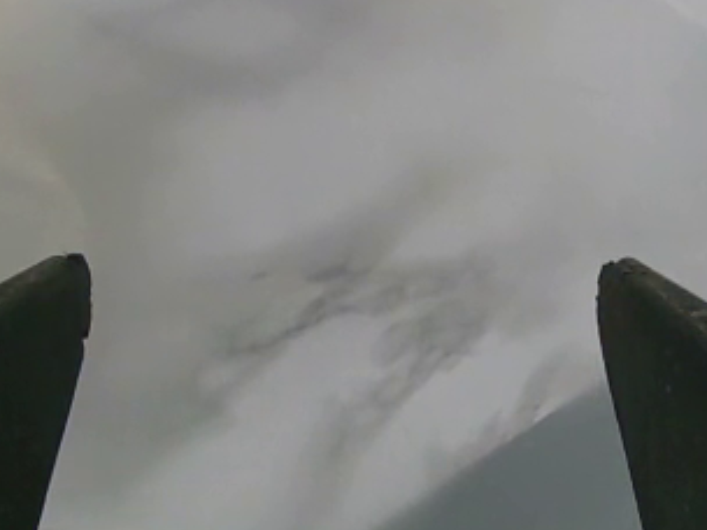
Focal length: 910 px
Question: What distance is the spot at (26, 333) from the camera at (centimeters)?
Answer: Approximately 12.8 cm.

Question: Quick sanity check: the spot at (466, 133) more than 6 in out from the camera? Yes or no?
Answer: Yes.

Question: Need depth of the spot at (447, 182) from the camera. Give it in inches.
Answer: Approximately 13.0 in.

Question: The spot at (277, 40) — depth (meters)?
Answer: Approximately 0.297 m.

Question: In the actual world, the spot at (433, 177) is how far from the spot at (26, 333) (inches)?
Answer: Approximately 8.5 in.

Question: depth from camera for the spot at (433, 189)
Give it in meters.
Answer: Approximately 0.329 m.

